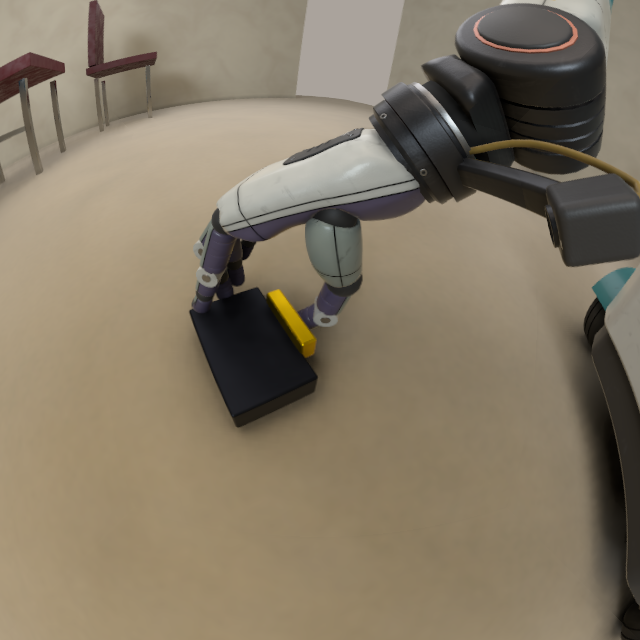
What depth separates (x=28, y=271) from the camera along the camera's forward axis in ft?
0.750

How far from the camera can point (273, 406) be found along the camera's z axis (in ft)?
0.543

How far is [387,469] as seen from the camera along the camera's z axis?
0.155 metres

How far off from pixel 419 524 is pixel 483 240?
0.428 metres

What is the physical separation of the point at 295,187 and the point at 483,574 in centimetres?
25.3

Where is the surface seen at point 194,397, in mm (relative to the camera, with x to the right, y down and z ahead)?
(-86, 53, 172)

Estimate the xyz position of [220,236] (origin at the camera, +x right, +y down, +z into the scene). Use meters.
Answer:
(-0.053, -0.044, 0.136)

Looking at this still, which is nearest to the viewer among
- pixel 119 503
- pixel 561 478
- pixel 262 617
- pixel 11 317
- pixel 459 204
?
pixel 262 617

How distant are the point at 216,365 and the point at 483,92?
0.652 ft

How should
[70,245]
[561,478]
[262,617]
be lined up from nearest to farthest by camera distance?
[262,617] < [561,478] < [70,245]

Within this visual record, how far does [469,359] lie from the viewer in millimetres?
222

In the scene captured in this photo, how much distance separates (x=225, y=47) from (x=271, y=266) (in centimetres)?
305.5

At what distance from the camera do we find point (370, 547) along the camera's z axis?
120mm

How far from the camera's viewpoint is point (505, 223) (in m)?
0.485

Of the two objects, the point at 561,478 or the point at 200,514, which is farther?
the point at 561,478

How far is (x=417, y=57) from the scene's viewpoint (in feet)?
7.154

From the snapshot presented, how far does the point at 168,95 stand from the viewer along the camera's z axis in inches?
68.35

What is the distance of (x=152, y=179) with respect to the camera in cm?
42.8

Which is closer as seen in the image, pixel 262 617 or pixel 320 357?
pixel 262 617

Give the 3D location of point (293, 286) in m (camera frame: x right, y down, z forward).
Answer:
(-0.025, -0.031, 0.257)

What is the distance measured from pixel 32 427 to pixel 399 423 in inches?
11.41

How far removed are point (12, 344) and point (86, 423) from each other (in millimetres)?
164

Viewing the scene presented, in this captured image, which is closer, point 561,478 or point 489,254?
point 561,478
